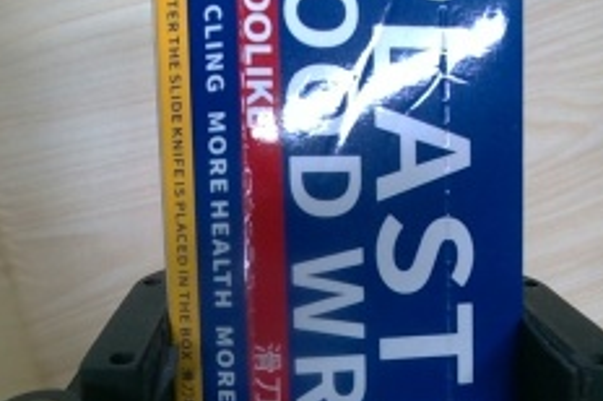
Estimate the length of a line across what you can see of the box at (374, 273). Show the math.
Physical size ≈ 5.2 cm
Edge pixels: (170, 273), (521, 273)
Apparent size = 521 - 170 = 351 px
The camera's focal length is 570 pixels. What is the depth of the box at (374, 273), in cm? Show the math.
Depth = focal length × physical size / apparent size = 570 × 5.2 / 351 = 8.4 cm
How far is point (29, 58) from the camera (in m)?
0.285
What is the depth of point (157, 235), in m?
0.311
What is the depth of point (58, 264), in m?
0.298
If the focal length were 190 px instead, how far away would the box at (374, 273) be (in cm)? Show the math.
Depth = focal length × physical size / apparent size = 190 × 5.2 / 351 = 2.8 cm
